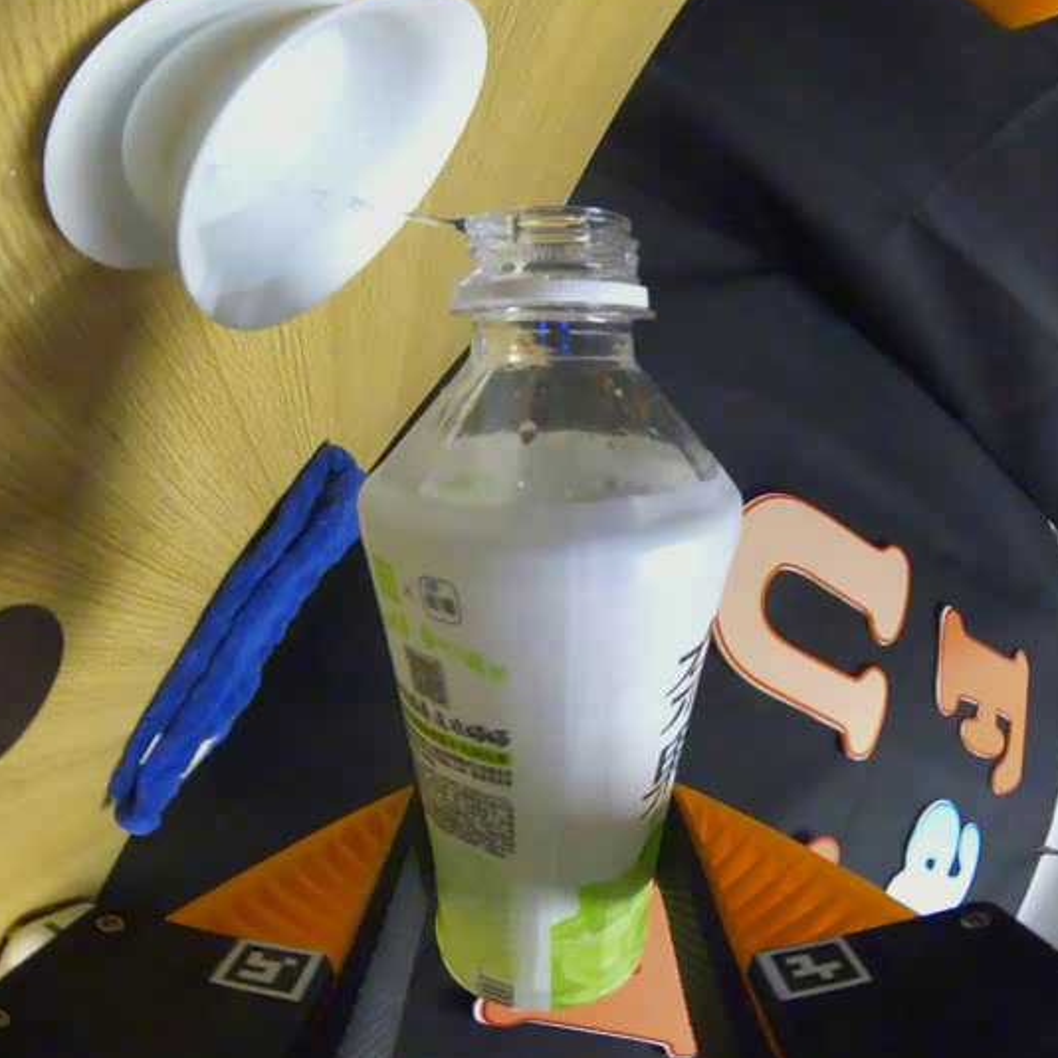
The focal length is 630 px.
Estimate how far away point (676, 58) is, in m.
0.66
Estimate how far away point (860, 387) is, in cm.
85.2
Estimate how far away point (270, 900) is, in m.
0.08
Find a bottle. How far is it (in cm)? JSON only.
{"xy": [545, 504], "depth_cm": 8.0}
